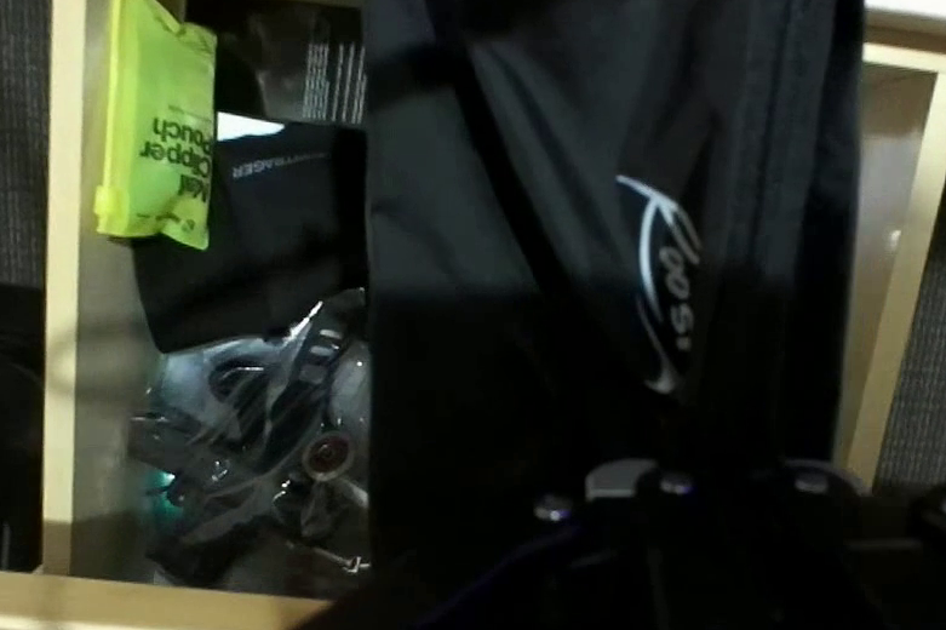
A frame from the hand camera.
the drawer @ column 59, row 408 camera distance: 34.9 cm
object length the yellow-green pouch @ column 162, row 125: 9.3 cm
